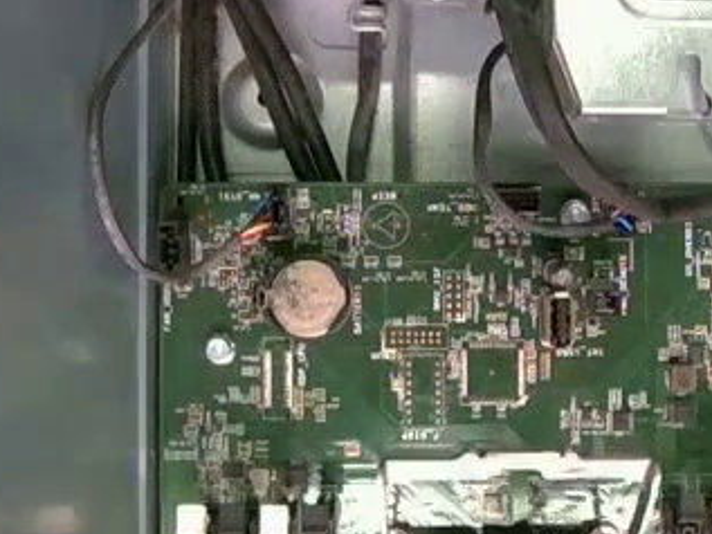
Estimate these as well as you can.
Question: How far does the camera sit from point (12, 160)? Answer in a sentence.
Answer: Seen from the camera, point (12, 160) lies at a depth of 16.9 cm.

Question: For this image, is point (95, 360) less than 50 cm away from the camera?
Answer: yep

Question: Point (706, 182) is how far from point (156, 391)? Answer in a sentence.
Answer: The distance from point (156, 391) to point (706, 182) is 15.8 cm.

